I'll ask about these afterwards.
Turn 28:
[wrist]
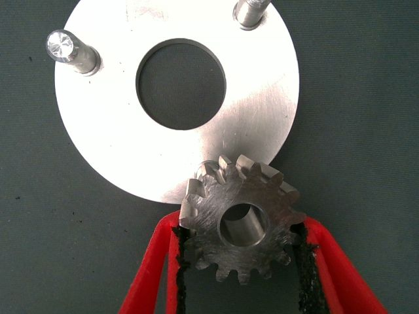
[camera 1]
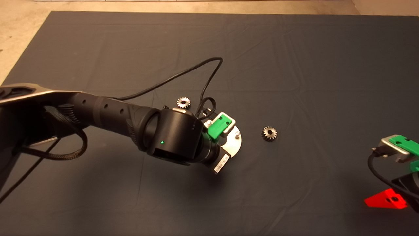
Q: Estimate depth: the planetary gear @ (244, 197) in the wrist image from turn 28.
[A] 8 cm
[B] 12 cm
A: [A] 8 cm
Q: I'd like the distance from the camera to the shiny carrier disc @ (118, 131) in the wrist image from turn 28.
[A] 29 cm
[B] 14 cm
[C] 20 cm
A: [B] 14 cm
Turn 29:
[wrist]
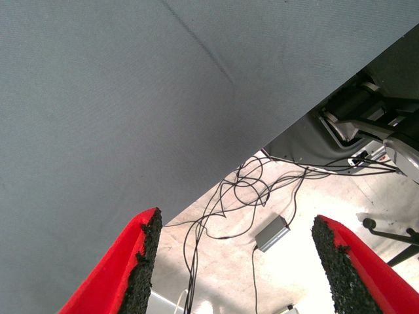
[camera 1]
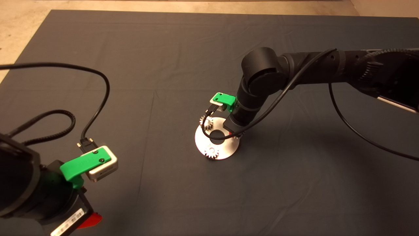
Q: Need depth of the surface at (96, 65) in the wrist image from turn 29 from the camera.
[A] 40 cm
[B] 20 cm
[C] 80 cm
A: [B] 20 cm
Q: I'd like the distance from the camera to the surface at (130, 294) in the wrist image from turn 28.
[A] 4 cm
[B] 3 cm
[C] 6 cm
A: [C] 6 cm
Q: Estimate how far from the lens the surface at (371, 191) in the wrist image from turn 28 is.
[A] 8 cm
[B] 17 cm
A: [B] 17 cm
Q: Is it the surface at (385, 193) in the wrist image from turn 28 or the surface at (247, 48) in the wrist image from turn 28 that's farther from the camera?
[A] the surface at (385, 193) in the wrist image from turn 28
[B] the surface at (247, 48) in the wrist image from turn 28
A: [A] the surface at (385, 193) in the wrist image from turn 28
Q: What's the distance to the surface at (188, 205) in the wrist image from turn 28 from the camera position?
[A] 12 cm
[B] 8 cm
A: [B] 8 cm
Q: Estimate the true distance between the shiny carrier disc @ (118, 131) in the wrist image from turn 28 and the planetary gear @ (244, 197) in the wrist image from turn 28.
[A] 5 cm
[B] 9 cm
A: [B] 9 cm
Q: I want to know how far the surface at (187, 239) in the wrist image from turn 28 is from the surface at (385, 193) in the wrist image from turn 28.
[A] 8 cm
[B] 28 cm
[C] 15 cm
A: [C] 15 cm
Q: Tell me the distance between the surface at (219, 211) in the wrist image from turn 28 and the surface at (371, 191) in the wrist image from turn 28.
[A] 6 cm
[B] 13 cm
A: [B] 13 cm
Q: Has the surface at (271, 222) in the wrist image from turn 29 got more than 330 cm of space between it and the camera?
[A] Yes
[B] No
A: [B] No
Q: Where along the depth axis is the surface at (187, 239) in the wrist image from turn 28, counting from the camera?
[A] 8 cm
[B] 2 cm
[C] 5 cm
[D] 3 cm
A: [A] 8 cm
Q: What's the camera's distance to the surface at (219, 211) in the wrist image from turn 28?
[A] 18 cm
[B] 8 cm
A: [B] 8 cm
